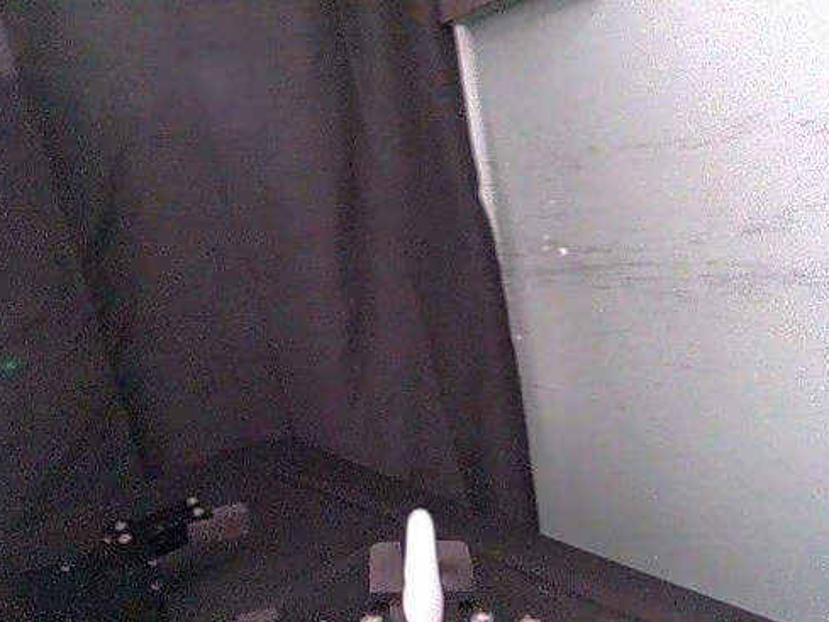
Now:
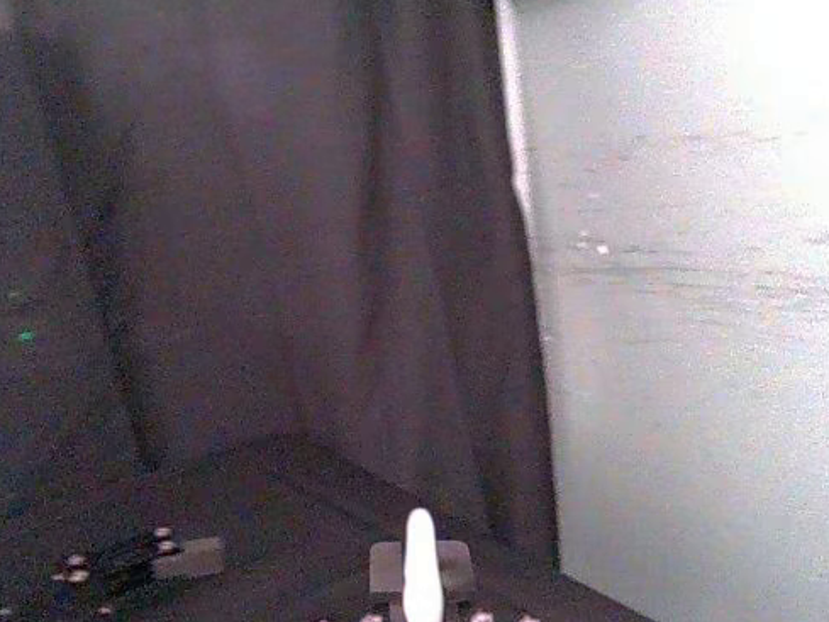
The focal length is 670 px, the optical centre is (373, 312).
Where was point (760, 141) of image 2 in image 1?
[696, 146]
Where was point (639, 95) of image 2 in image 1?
[589, 109]
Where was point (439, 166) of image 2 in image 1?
[410, 180]
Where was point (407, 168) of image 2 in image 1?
[381, 183]
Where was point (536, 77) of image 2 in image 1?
[495, 94]
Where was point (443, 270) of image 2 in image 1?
[418, 276]
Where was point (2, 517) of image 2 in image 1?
[13, 531]
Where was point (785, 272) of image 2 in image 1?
[726, 261]
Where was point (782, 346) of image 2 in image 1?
[727, 328]
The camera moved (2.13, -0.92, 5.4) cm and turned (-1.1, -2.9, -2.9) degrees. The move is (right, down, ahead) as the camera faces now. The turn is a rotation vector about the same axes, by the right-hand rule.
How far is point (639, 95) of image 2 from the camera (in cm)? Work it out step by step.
In image 1: (589, 109)
Lens distortion: small
Corrected for the turn = (589, 109) rotated by (1.1, 2.9, 2.9) degrees = (639, 103)
Disparity in y = 103 - 95 = 8 px, too small to triangulate
Depth ≈ 66.6 cm
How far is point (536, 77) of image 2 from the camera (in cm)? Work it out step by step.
In image 1: (495, 94)
Lens distortion: small
Corrected for the turn = (495, 94) rotated by (1.1, 2.9, 2.9) degrees = (543, 85)
Disparity in y = 85 - 77 = 8 px, too small to triangulate
Depth ≈ 76.2 cm
